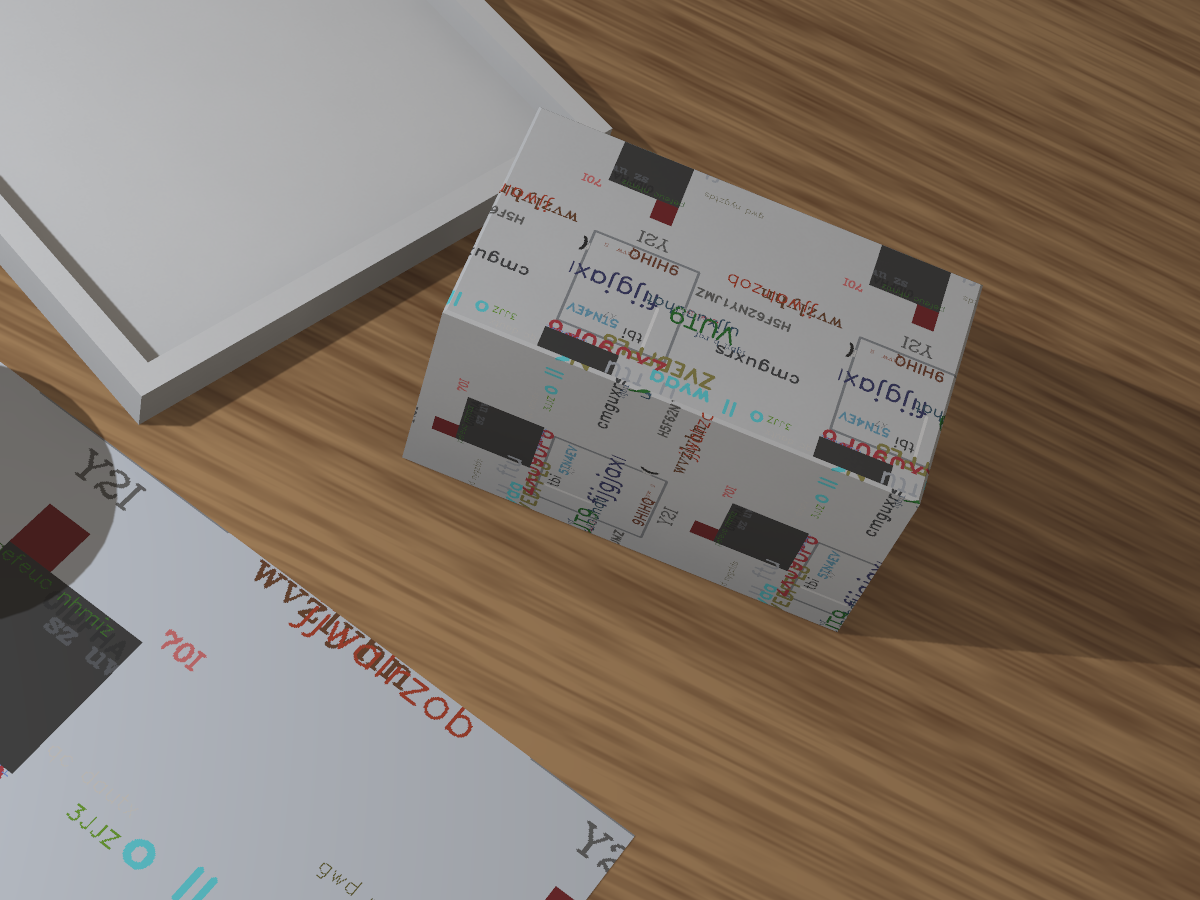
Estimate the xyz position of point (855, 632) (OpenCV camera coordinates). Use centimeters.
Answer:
(6.9, 4.9, 62.0)

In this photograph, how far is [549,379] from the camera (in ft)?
1.871

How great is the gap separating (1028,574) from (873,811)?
3.62 inches

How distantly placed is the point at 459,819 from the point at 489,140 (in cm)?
21.6

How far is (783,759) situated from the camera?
595 mm

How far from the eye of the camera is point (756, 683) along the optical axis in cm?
60.5

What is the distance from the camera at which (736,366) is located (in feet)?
1.878

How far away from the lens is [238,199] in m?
0.649

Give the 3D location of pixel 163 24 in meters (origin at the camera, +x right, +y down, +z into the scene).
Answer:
(-0.129, -0.125, 0.677)

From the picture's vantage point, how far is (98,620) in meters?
0.573

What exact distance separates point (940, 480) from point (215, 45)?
0.811 feet

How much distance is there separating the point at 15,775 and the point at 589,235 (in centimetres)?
19.4

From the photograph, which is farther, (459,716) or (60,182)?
(60,182)

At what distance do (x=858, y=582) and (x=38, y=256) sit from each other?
0.766ft

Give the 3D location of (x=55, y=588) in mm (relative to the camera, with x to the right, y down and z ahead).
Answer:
(-136, 35, 575)

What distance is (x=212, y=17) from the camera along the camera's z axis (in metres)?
0.683

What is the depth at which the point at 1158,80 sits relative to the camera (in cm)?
76.3

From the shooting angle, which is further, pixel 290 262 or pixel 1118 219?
pixel 1118 219

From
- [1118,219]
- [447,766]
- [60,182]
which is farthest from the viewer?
[1118,219]

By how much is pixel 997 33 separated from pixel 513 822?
33.5 centimetres

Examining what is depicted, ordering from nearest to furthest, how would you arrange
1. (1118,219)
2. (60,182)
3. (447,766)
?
1. (447,766)
2. (60,182)
3. (1118,219)

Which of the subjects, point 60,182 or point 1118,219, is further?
point 1118,219

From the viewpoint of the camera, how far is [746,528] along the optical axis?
0.594m
